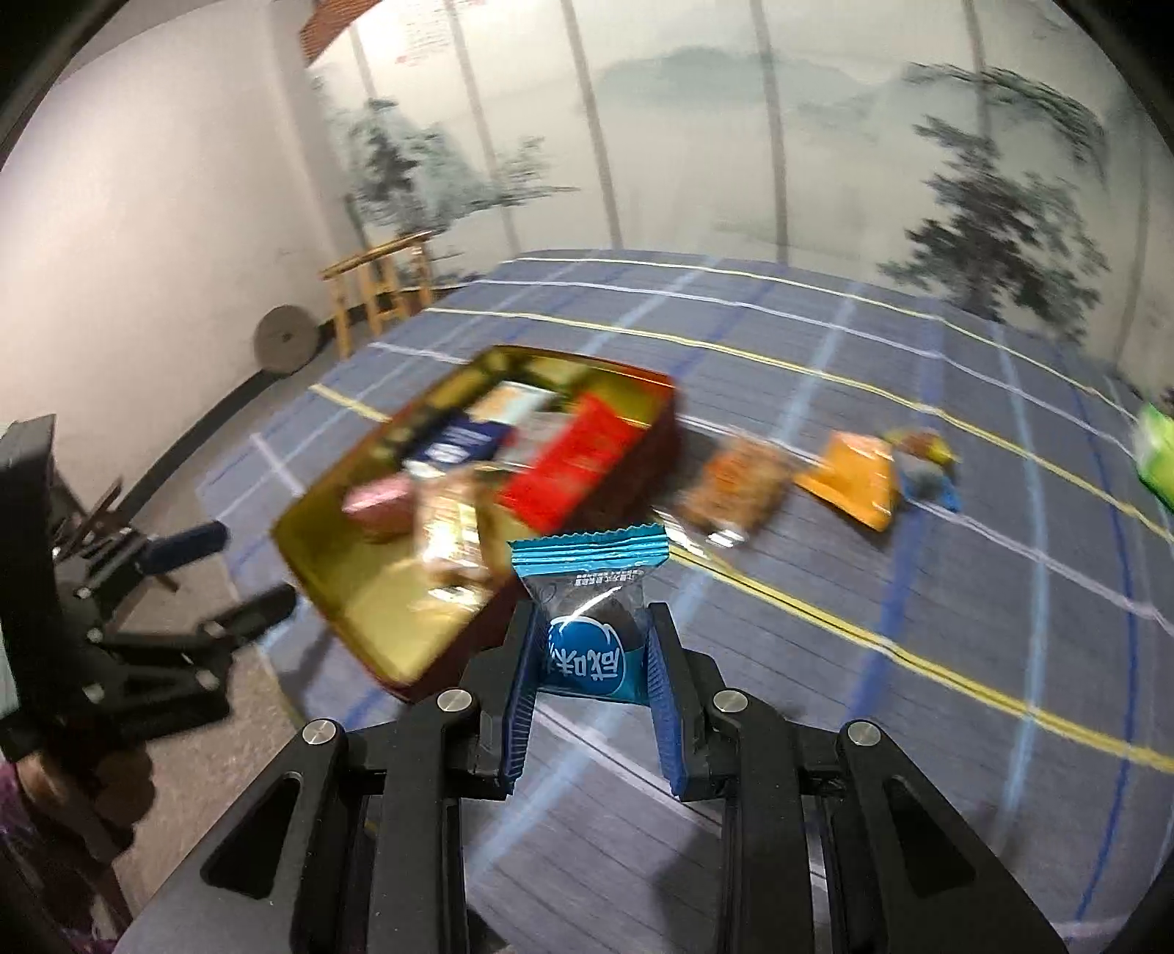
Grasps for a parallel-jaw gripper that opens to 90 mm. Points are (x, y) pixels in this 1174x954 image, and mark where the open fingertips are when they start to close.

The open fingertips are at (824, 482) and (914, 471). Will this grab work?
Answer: No

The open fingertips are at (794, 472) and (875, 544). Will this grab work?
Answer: No

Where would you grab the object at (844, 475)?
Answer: [[817, 451], [906, 524]]

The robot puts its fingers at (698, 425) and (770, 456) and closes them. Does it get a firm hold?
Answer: No

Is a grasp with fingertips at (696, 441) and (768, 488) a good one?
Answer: No

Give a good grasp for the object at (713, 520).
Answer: [[694, 480], [776, 520]]

